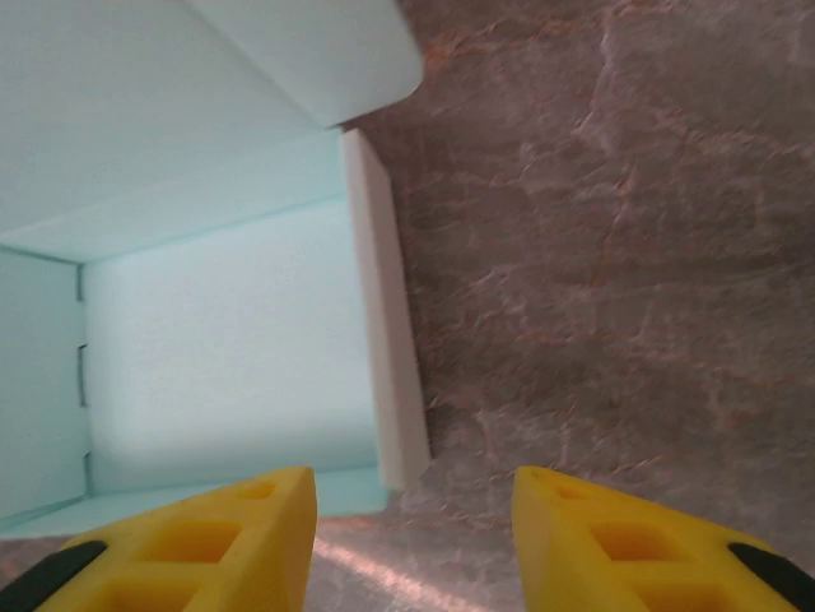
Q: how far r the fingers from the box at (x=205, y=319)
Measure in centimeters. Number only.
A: 13.5
